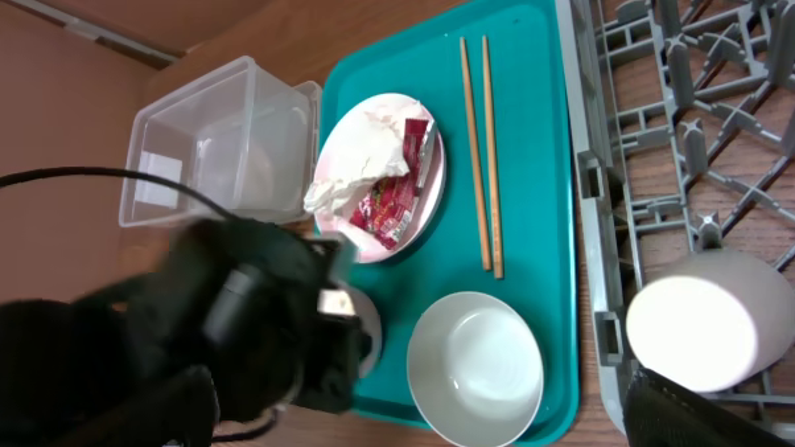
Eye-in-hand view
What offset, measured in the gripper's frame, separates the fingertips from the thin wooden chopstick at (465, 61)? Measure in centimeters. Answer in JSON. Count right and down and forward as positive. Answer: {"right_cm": 4.4, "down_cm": -5.0, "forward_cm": 39.4}
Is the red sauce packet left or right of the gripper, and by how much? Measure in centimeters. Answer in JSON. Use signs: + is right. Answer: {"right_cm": -3.9}
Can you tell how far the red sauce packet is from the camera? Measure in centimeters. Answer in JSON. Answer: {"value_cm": 44.3}
